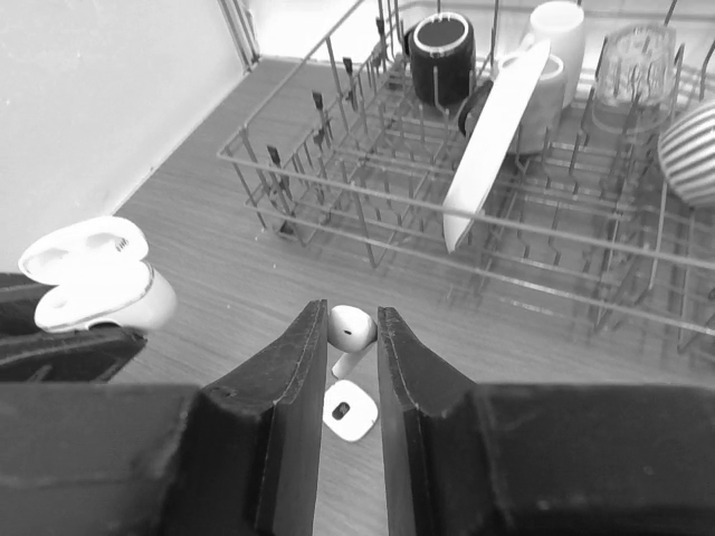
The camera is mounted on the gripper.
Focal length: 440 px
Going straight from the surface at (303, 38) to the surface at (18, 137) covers four hundred ninety-seven millimetres.
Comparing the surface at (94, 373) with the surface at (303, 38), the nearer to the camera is the surface at (94, 373).
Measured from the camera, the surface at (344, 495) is three hundred seventy-six millimetres away.
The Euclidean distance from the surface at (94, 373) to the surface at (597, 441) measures two hundred ten millimetres.
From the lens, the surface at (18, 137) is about five hundred sixty-eight millimetres away.
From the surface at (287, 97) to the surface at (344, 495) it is six hundred seventeen millimetres.
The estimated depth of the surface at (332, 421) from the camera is three hundred ninety-three millimetres.
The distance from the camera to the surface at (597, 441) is thirty-one millimetres.
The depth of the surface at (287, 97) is seven hundred forty millimetres.
